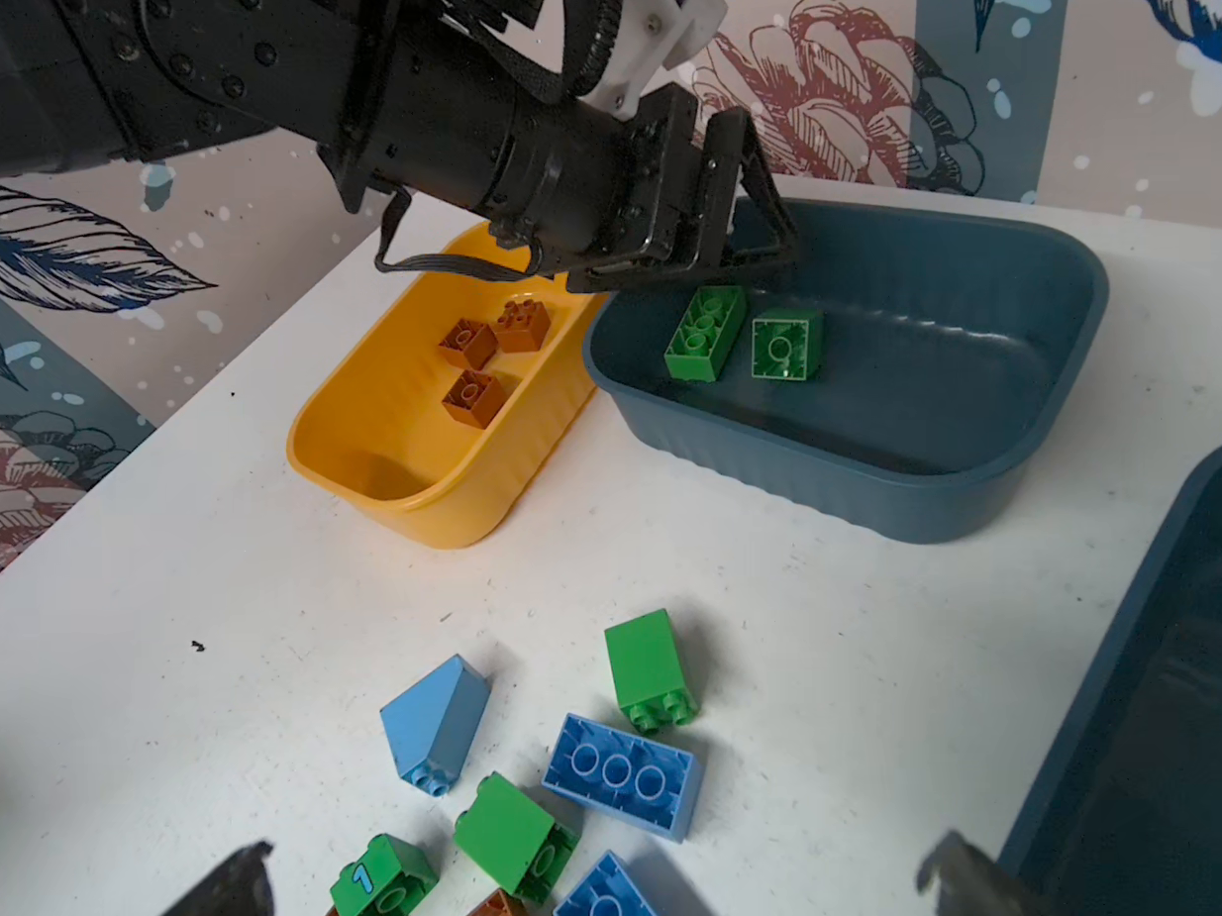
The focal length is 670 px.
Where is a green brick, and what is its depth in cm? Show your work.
Location: (513, 839)
Edge pixels: (471, 806), (556, 877)
Size in the image = √((556 - 471)² + (877 - 806)²) = 111 px
True size ≈ 4.8 cm
Distance = focal length × true size / size in the image = 670 × 4.8 / 111 = 29.0 cm
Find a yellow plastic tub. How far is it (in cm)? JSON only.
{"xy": [381, 393], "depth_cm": 49.4}
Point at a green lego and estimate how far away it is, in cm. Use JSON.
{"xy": [381, 884], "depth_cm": 28.8}
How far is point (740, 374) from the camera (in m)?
0.43
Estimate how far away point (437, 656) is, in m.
0.38
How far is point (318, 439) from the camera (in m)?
0.46
